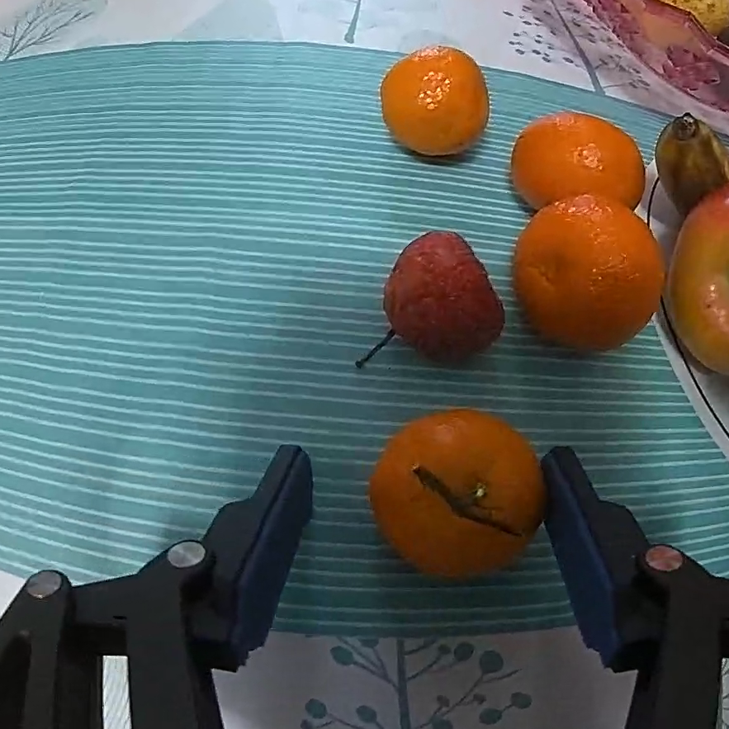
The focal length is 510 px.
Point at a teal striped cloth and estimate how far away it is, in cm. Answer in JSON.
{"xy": [92, 266], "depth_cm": 14.0}
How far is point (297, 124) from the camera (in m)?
0.18
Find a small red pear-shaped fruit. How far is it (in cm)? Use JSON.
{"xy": [442, 298], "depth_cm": 12.5}
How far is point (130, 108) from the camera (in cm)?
17.3
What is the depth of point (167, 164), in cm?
16.3
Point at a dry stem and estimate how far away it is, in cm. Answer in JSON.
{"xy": [459, 494], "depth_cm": 9.7}
